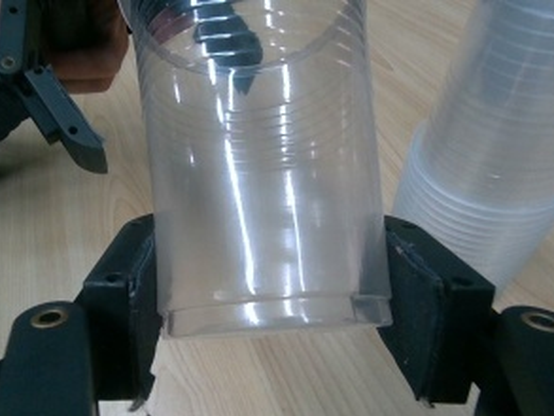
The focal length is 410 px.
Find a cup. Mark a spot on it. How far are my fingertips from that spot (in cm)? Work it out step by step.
Where the fingertips would meet: at (258, 250), depth ~ 11.2 cm
Cup: at (261, 171), depth ~ 7.7 cm
Ahead = object depth - fingertip depth = 7.7 - 11.2 = -3.5 cm
Right of the fingertips ~ -0.2 cm
Down from the fingertips ~ -1.7 cm
Total distance = sqrt(ahead**2 + right**2 + down**2) = sqrt((-3.5)**2 + (-0.2)**2 + (-1.7)**2) = 3.9 cm
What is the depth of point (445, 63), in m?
0.390
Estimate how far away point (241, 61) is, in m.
0.076
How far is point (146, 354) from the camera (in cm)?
7.8
